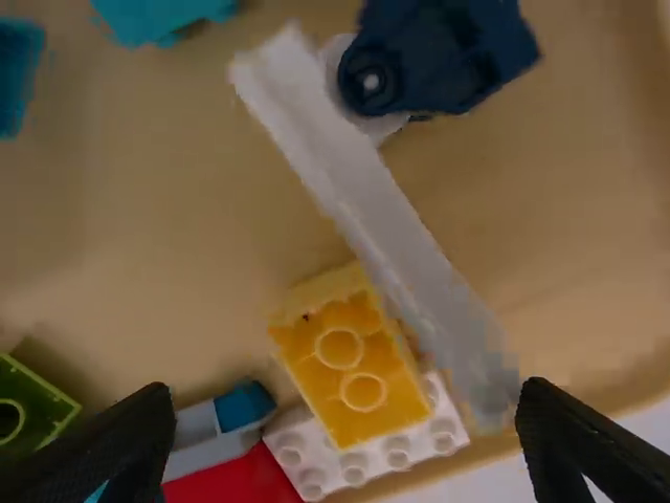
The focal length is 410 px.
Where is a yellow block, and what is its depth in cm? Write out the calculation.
Position in the image: (348, 358)
Endpoints: (296, 383), (401, 334)
Size in the image = sqrt((401 - 296)^2 + (383 - 334)^2) = 116 px
Physical size: about 3.3 cm
Depth = focal length * physical size / size in the image = 410 * 3.3 / 116 = 11.7 cm
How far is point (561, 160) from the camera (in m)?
0.118
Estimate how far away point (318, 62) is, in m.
0.080
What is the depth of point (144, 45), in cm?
11.3
